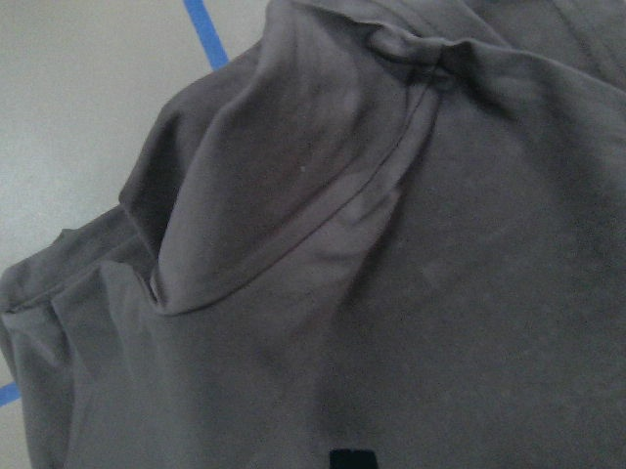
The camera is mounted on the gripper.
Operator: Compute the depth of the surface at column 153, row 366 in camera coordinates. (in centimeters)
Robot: About 21.0 centimeters
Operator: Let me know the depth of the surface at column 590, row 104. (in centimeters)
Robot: About 18.7 centimeters
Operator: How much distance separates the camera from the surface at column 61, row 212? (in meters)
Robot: About 0.250 meters
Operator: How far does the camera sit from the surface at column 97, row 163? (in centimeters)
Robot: About 24.5 centimeters
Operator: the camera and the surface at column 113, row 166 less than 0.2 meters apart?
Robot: No
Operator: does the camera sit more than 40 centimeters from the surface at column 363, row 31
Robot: No
